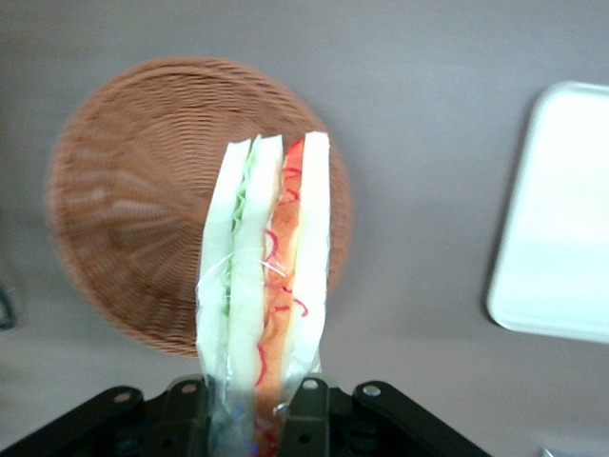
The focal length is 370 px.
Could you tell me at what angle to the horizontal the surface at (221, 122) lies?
2°.
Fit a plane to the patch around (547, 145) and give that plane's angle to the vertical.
90°.
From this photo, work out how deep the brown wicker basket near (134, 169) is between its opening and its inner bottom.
4.7 cm.
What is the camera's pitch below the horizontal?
78°.
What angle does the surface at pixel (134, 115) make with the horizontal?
51°.
